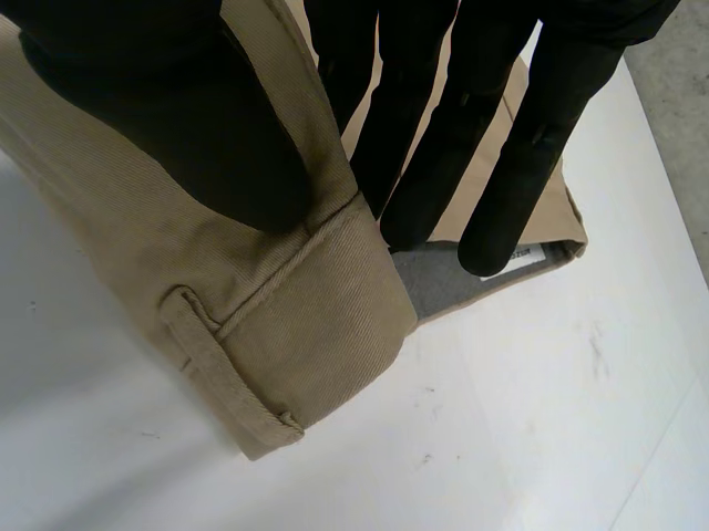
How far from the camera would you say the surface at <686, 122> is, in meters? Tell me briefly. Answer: Seen from the camera, the surface at <686, 122> lies at a depth of 0.580 m.
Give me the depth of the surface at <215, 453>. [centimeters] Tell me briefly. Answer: The surface at <215, 453> appears at a camera distance of 16.2 cm.
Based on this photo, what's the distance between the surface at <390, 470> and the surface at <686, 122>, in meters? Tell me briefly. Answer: Going straight from the surface at <390, 470> to the surface at <686, 122> covers 0.638 m.
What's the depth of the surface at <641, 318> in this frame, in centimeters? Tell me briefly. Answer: From where the picture was taken, the surface at <641, 318> is about 42.7 cm away.
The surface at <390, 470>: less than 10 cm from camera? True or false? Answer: false
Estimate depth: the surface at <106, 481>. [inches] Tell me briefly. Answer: The surface at <106, 481> sits 5.5 in from the camera.
